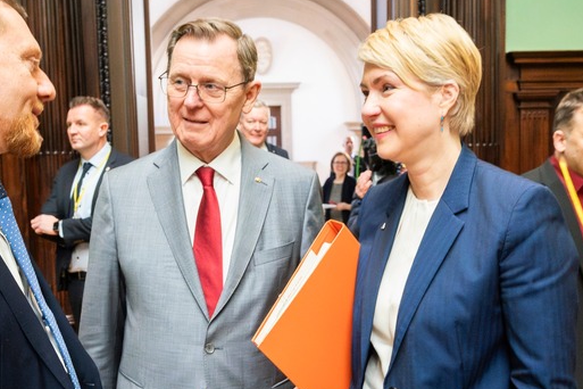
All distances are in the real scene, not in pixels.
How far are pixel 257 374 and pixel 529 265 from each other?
694 millimetres

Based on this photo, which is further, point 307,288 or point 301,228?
point 301,228

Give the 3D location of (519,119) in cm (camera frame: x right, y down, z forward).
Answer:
(163, -53, 448)

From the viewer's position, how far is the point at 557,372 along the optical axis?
1244mm

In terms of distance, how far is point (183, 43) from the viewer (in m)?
1.60

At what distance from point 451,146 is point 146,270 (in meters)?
0.78

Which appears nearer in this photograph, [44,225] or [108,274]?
[108,274]

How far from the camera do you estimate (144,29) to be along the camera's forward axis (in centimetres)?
504

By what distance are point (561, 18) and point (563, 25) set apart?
0.16ft

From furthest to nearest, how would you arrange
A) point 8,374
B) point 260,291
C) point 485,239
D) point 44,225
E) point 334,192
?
point 334,192
point 44,225
point 260,291
point 485,239
point 8,374

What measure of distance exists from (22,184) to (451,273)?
12.2 ft

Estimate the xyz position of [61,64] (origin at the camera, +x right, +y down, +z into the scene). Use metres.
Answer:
(-1.54, -0.87, 4.27)

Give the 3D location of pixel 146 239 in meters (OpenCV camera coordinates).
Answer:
(-0.36, 0.11, 1.55)

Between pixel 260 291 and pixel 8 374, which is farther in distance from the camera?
pixel 260 291

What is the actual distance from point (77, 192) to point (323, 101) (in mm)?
13619

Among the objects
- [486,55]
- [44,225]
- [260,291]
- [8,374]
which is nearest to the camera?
[8,374]

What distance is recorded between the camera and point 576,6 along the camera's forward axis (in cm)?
448

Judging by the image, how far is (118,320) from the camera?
5.36 ft

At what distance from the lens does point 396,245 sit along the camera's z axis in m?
1.45

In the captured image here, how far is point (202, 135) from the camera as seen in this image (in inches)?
62.0

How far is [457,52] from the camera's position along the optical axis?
4.51ft

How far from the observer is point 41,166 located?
429 centimetres

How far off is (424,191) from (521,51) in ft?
11.2
